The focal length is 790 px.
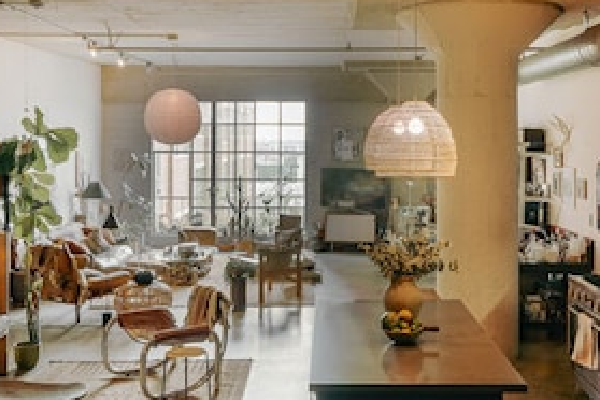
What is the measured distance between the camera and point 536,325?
8.65 meters

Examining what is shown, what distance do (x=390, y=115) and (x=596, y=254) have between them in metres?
4.53

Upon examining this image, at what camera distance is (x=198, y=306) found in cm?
657

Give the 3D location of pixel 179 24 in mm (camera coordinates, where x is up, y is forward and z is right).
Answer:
(2003, 8983, -1377)

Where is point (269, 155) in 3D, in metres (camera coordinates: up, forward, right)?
(0.83, 14.89, -0.57)

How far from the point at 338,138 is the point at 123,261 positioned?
5.36 m

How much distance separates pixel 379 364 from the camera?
4352 mm

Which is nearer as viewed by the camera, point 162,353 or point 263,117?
point 162,353

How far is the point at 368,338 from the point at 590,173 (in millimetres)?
5110

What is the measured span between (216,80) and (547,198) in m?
6.47

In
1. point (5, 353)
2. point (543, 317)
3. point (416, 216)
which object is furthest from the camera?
point (416, 216)

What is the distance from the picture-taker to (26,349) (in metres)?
7.22

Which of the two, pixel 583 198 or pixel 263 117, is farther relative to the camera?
pixel 263 117

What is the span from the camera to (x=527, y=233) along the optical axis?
411 inches

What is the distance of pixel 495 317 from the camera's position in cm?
721

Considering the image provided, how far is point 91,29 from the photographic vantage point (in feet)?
30.7

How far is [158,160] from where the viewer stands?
14825 millimetres

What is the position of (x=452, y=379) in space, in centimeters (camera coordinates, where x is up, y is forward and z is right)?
(-90, 404, 77)

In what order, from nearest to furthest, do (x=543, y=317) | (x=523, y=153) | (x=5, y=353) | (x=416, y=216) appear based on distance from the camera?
(x=5, y=353) → (x=543, y=317) → (x=523, y=153) → (x=416, y=216)

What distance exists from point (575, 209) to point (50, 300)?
6.63m

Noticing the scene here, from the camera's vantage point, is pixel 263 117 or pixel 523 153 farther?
pixel 263 117

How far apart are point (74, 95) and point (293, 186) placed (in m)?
4.36

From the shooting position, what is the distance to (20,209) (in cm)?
925
